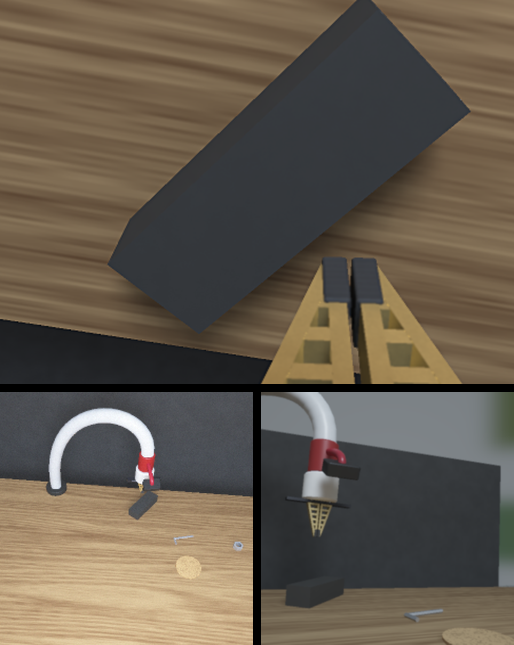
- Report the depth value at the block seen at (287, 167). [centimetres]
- 21.1 centimetres
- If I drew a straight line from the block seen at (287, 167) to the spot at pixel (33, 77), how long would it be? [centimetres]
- 11.1 centimetres
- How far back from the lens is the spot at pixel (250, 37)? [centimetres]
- 22.6 centimetres
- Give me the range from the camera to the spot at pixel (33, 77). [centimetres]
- 23.8 centimetres
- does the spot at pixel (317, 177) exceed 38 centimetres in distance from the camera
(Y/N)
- N
